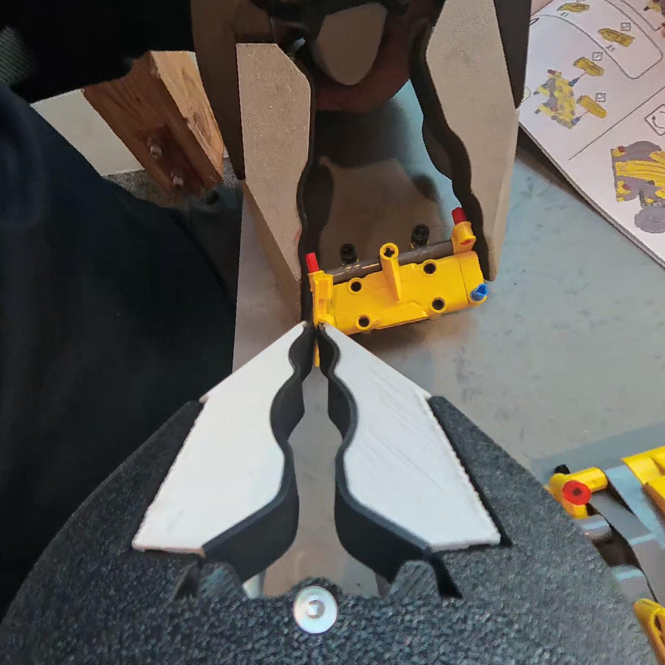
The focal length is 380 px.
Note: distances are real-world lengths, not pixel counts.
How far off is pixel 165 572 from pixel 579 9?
28.5 centimetres

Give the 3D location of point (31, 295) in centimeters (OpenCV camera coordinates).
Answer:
(-12.7, -1.4, 15.7)

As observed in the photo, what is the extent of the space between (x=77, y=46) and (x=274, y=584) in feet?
1.249

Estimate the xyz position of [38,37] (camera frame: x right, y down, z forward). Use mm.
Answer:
(-215, -211, 291)

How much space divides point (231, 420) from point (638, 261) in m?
0.191

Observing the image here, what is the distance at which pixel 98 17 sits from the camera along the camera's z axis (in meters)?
0.266

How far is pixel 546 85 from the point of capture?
20.0 cm

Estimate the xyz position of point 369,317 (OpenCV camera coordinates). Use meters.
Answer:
(0.015, -0.005, 0.167)

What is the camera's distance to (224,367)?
0.238 meters

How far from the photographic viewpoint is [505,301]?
0.592ft

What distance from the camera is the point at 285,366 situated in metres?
0.109

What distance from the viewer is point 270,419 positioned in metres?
0.088

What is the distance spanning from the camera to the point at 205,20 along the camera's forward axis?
131mm

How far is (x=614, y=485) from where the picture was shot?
0.412 ft

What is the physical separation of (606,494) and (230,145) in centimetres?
17.9

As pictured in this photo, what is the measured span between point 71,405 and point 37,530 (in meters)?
0.053

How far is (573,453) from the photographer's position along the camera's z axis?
15.6 cm
